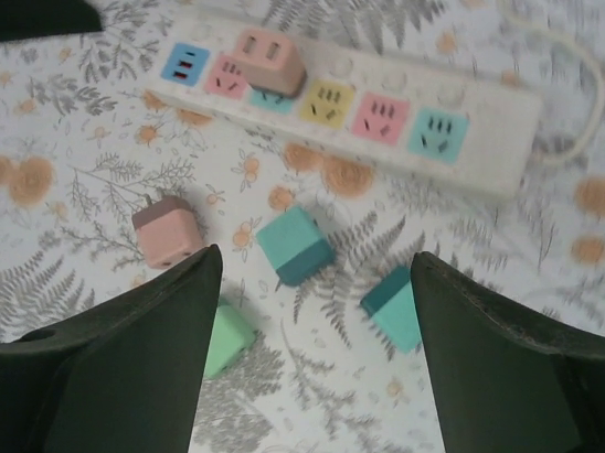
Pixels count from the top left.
If the power strip slid straight toward the gripper, which way would it move across this image, left or right?
Left.
If the camera rolled a half turn around its lens axis, which side of the image would the power strip be on, right or left?
Left.
